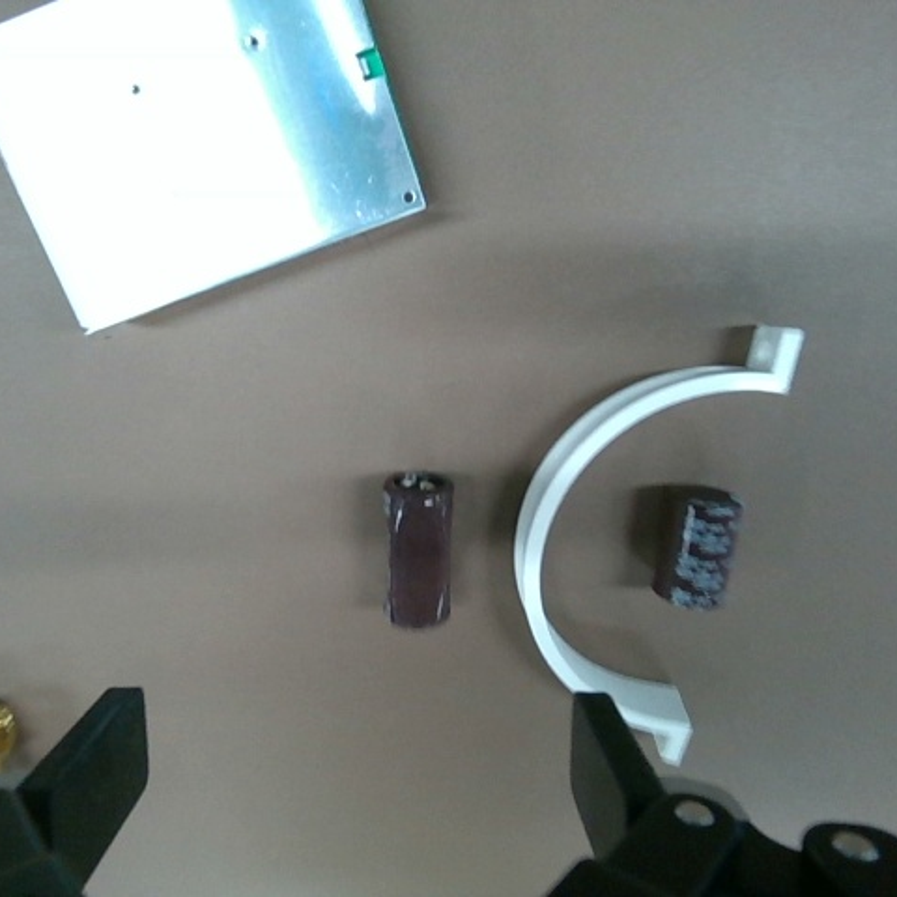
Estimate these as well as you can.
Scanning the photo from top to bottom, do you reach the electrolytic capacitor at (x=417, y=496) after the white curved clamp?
no
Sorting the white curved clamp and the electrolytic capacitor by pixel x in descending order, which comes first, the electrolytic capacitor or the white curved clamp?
the white curved clamp
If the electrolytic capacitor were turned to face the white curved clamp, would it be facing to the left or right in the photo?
right
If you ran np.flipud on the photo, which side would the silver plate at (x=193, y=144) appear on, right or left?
left
